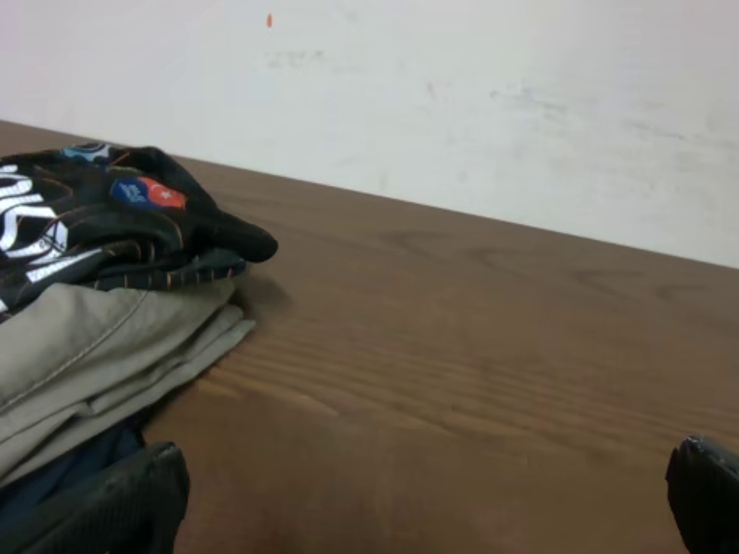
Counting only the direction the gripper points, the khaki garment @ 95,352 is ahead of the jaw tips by 12.8 centimetres.
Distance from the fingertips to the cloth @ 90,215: 25.2 centimetres.
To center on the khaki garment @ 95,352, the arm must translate left.
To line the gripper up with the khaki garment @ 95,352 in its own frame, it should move 15.6 centimetres left and 6.1 centimetres down.
